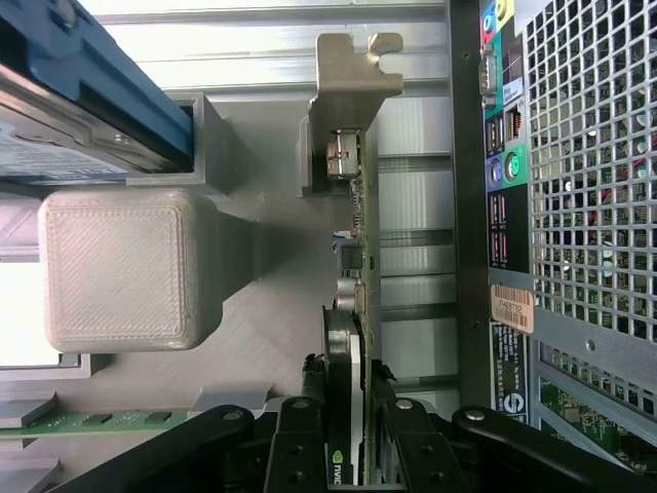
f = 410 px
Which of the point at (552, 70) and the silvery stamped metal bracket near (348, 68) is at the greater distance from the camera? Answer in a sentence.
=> Depth comparison of the point at (552, 70) and the silvery stamped metal bracket near (348, 68): the farther is the point at (552, 70).
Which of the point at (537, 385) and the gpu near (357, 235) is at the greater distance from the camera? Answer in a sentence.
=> Depth comparison of the point at (537, 385) and the gpu near (357, 235): the farther is the point at (537, 385).
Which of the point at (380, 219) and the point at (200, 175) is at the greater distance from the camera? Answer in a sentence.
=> Depth comparison of the point at (380, 219) and the point at (200, 175): the farther is the point at (380, 219).
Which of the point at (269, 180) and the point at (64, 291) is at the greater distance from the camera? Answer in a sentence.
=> Depth comparison of the point at (269, 180) and the point at (64, 291): the farther is the point at (269, 180).
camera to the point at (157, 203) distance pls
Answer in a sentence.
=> The distance between the lens and the point at (157, 203) is 0.069 m.
